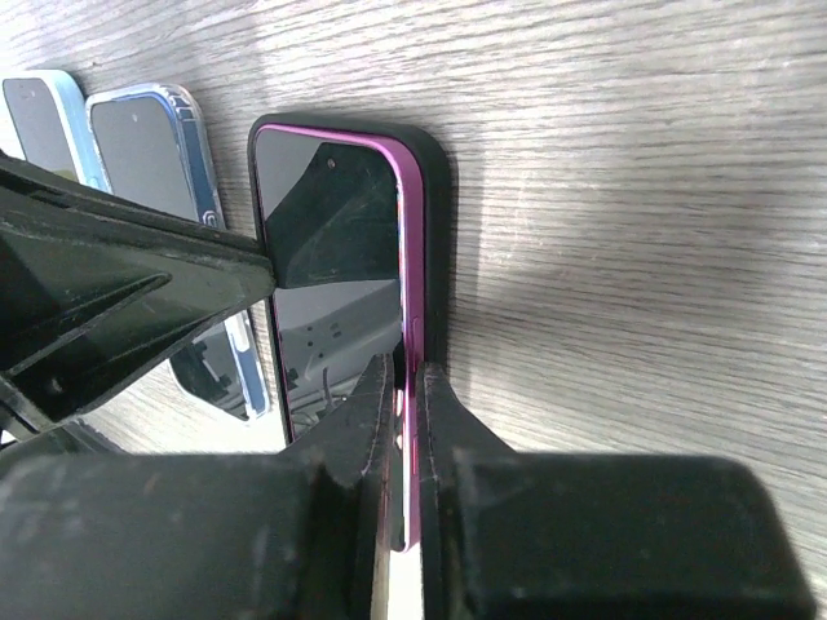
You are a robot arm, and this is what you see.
the light-blue-rimmed phone seen at 44,125 left-right relation to gripper: left
the light-blue-rimmed phone seen at 44,125 depth value: 9.8 inches
